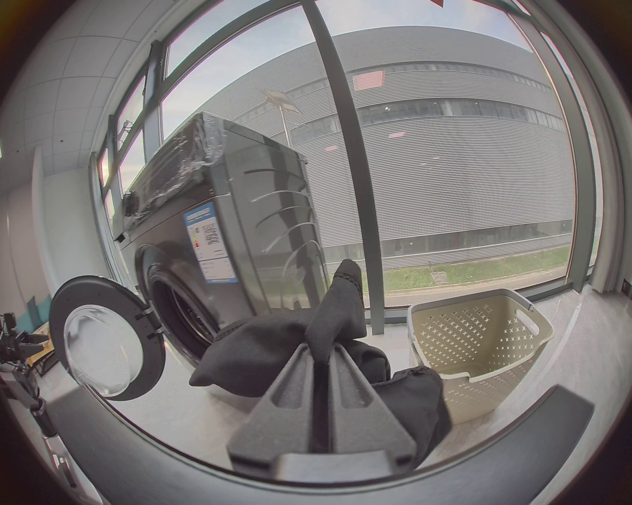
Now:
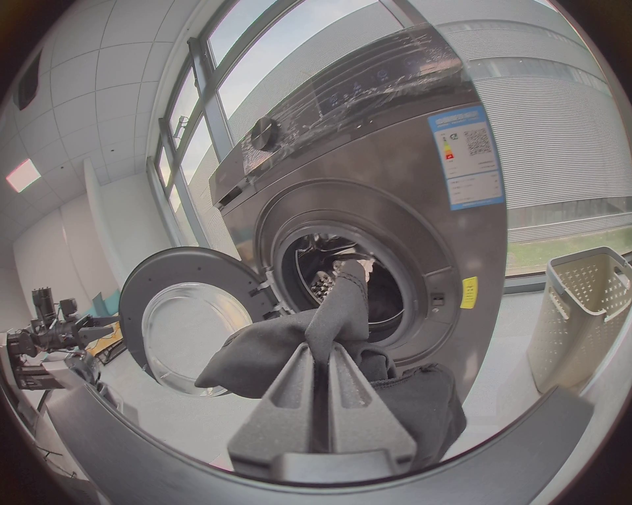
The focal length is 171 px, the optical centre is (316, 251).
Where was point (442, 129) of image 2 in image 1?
[191, 224]
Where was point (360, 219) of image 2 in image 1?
[175, 277]
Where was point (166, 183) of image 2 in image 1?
[104, 183]
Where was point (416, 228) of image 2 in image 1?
[198, 290]
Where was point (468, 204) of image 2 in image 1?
[215, 280]
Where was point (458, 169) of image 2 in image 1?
[203, 255]
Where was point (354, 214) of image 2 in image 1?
[172, 273]
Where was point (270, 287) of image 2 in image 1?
[153, 313]
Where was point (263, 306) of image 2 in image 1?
[146, 328]
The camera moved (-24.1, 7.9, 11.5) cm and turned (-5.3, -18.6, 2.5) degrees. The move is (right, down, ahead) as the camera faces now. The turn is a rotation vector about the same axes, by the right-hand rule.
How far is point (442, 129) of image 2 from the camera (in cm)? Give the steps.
Same point in image 1: (191, 224)
Lens distortion: too large to triangulate
Depth by eye ≈ 13.4 cm
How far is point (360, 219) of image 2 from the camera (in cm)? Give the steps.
Same point in image 1: (175, 277)
Lens distortion: too large to triangulate
Depth by eye ≈ 24.6 cm
